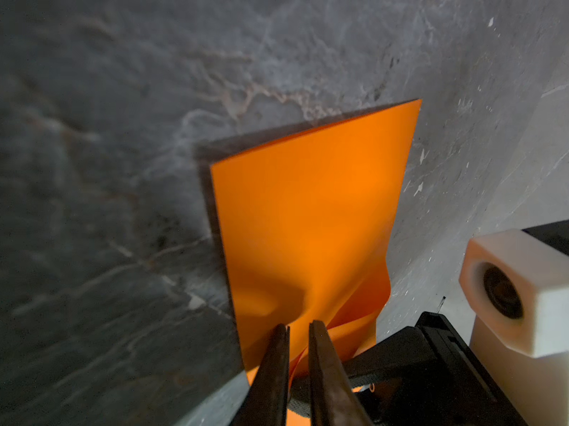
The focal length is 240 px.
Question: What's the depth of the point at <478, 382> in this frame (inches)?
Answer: Approx. 4.4 in

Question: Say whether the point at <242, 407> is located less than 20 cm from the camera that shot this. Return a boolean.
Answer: True

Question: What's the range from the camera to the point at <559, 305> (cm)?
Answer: Approx. 6.7 cm

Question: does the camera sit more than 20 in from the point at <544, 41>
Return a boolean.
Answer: False

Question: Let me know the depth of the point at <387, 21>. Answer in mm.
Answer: Approx. 66 mm

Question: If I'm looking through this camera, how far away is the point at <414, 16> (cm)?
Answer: Approx. 7.4 cm

